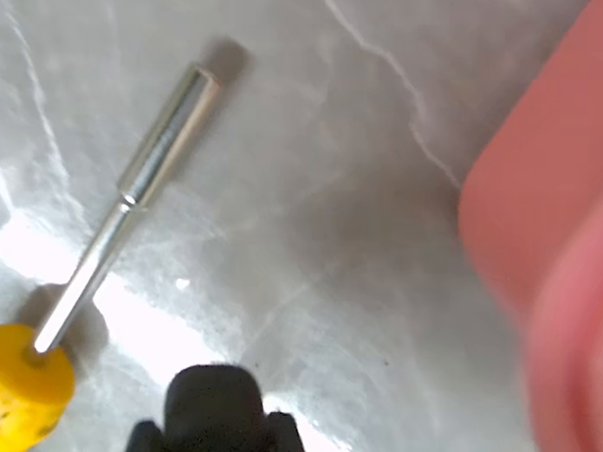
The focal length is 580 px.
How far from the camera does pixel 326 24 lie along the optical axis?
13.0cm

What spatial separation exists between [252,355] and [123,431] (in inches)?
1.57

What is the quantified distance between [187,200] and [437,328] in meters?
0.064

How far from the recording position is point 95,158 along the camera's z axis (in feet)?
0.451

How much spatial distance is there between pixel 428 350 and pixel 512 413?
0.075 feet

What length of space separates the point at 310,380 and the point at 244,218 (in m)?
0.040

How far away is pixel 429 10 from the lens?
130mm

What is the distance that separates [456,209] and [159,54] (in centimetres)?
7.5

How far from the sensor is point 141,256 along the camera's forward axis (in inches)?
5.65

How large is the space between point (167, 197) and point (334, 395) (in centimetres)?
6.0

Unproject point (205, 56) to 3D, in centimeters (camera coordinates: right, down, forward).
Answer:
(-2.3, -3.7, 13.2)

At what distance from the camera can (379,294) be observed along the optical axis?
14.6 cm

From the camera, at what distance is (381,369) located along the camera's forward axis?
15.1cm

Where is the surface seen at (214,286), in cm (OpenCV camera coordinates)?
(-2.2, 1.3, 14.6)

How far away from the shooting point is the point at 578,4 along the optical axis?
0.130m

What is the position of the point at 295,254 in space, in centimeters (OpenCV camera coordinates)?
(-0.3, 0.5, 14.4)

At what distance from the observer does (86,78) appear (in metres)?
0.132

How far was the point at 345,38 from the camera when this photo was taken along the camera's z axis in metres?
0.131
